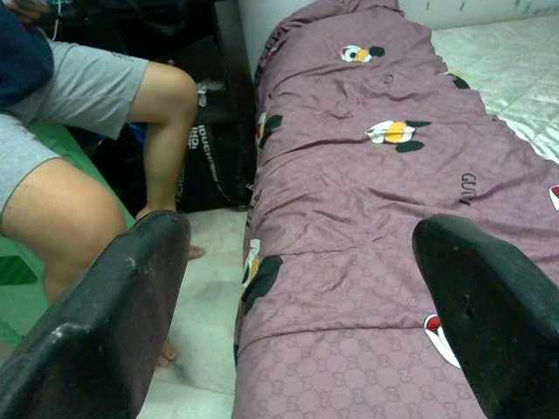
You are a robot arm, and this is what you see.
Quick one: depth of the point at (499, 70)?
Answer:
0.959 m
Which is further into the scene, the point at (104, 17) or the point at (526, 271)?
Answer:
The point at (104, 17)
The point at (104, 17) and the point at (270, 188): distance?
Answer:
0.714 m
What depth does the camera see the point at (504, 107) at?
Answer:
0.804 m
